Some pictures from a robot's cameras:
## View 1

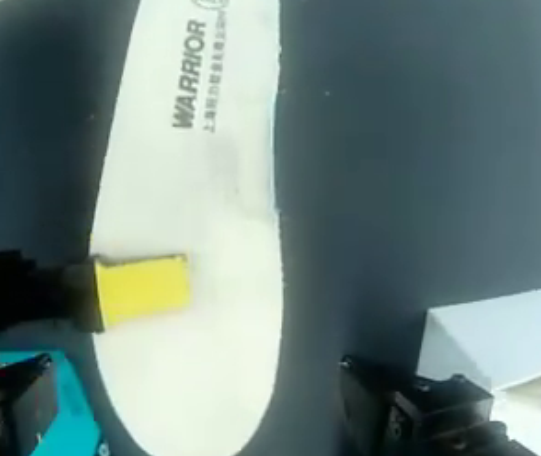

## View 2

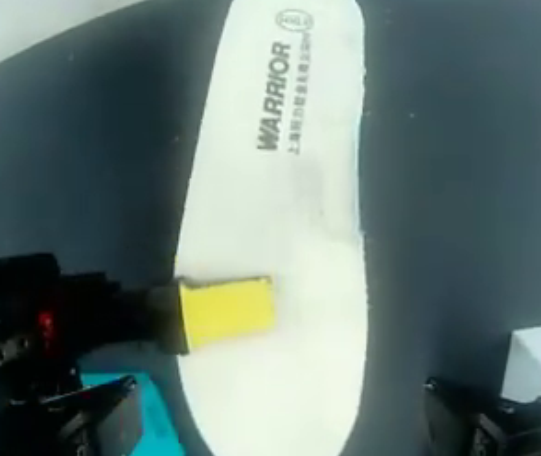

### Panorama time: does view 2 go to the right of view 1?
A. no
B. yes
A. no

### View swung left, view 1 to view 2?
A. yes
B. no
A. yes

